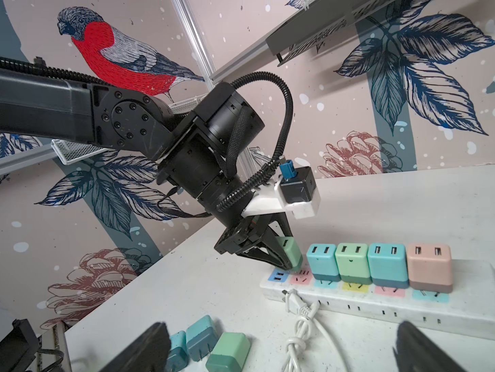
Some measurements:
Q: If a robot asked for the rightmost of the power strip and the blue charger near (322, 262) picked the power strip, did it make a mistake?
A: no
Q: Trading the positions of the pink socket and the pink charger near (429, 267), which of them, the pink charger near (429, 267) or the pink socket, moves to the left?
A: the pink charger
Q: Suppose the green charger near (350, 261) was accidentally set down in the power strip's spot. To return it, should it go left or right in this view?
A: left
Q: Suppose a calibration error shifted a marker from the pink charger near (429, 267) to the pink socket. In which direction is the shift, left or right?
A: left
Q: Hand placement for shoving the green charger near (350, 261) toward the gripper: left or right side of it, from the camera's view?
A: right
